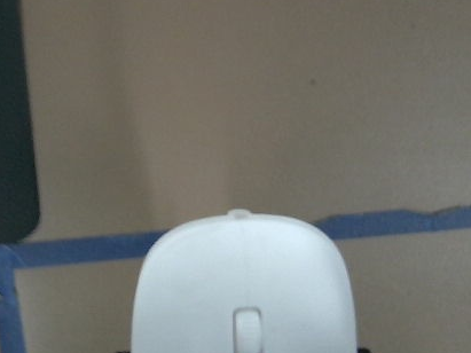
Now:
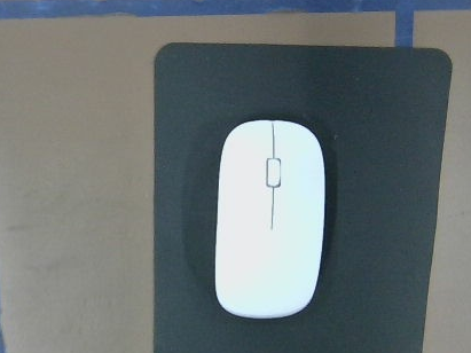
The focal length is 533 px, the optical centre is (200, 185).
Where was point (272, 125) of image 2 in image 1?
out of view
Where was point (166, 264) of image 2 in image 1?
out of view
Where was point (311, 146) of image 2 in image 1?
out of view
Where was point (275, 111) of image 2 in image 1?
out of view
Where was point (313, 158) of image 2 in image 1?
out of view
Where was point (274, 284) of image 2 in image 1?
out of view
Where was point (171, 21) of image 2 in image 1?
out of view
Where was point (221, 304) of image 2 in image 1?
out of view
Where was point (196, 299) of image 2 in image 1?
out of view
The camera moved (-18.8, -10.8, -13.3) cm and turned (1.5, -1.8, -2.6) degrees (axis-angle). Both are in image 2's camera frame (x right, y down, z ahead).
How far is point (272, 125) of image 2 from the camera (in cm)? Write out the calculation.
Match in image 1: out of view, so can't triangulate
Depth ~ 28.4 cm
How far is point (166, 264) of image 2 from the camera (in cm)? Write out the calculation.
Match in image 1: out of view, so can't triangulate
Depth ~ 31.0 cm
